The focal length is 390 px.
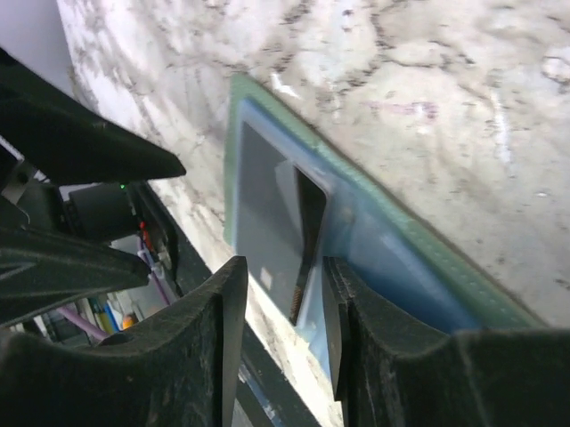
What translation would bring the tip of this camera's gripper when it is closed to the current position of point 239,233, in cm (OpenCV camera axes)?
(-2.5, -0.9, 5.8)

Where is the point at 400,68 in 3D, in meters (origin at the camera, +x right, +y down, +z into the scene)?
(0.031, -0.039, 0.101)

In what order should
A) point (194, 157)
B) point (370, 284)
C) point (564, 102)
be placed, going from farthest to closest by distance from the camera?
point (194, 157), point (370, 284), point (564, 102)

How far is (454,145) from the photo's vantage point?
95mm

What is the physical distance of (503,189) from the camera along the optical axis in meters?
0.09

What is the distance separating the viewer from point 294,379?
0.23 meters

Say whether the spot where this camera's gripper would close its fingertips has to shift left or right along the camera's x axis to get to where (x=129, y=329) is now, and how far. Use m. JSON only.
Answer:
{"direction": "left", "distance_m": 0.033}

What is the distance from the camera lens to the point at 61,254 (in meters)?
0.13

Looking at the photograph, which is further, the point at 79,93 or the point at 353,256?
the point at 79,93

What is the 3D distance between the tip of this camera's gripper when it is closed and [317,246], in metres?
0.01

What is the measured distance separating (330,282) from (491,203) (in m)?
0.05

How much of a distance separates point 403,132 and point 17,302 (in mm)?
158

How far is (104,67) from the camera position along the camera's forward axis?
1.277 feet

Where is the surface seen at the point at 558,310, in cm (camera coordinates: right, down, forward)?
(6.3, 2.2, 8.5)

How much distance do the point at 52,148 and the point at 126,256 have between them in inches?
2.74

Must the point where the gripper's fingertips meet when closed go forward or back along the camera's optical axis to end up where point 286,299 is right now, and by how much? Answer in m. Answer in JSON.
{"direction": "forward", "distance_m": 0.035}

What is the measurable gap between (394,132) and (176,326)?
0.08 metres

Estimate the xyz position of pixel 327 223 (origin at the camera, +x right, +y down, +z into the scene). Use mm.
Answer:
(16, 4, 141)

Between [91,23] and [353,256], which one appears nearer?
[353,256]

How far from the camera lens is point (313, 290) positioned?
16.3 centimetres

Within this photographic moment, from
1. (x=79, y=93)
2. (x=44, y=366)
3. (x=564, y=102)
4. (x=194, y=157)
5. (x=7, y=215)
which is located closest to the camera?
(x=44, y=366)

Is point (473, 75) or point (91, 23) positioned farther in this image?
point (91, 23)

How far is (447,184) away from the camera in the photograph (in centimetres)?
10.0

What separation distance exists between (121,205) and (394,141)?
1.163 feet

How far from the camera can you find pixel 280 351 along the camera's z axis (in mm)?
235

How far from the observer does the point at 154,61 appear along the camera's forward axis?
261 millimetres

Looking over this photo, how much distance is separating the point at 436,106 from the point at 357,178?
0.04 metres
